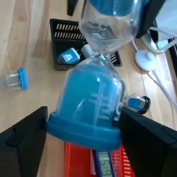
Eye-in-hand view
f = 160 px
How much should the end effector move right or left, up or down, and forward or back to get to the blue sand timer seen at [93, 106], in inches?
0.0 in right, 0.8 in up and 1.0 in back
